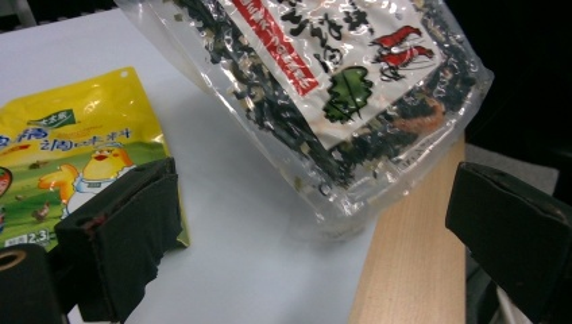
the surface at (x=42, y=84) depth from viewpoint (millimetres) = 298
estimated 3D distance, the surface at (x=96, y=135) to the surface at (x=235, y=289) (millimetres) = 167
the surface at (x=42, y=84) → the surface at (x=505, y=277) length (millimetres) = 394
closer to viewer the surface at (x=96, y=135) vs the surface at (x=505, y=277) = surface at (x=505, y=277)
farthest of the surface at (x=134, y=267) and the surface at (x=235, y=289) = surface at (x=235, y=289)
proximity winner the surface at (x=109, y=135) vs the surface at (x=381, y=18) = surface at (x=381, y=18)
